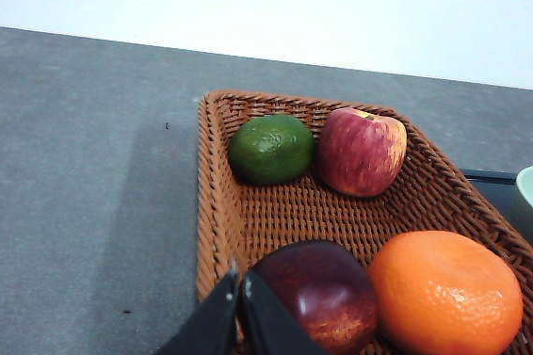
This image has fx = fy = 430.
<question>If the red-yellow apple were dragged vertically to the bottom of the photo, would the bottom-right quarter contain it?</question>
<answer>Yes</answer>
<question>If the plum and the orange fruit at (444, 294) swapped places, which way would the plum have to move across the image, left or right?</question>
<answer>Right</answer>
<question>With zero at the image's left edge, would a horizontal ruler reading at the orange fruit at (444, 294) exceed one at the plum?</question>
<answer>Yes</answer>
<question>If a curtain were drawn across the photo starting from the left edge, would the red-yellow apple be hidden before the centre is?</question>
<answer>No</answer>
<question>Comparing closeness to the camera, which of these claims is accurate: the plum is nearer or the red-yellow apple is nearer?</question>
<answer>The plum is nearer</answer>
